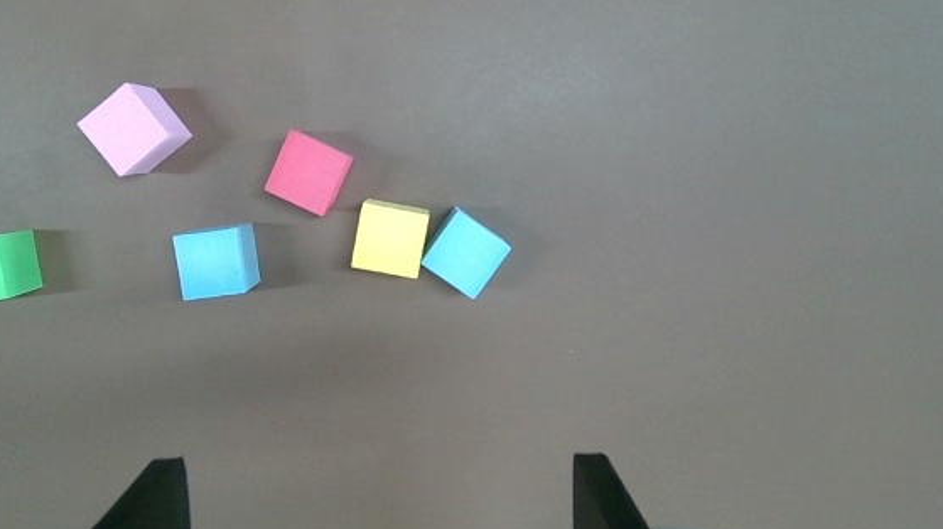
**Question:** Tell me the distance from the viewpoint to the yellow block near [392, 231].
**Answer:** 59.9 cm

**Question:** Tell me the distance from the viewpoint to the light blue block near [466, 253].
**Answer:** 59.5 cm

**Question:** Does the light blue block near [466, 253] sit on the left-hand side of the gripper in this picture?
**Answer:** Nope

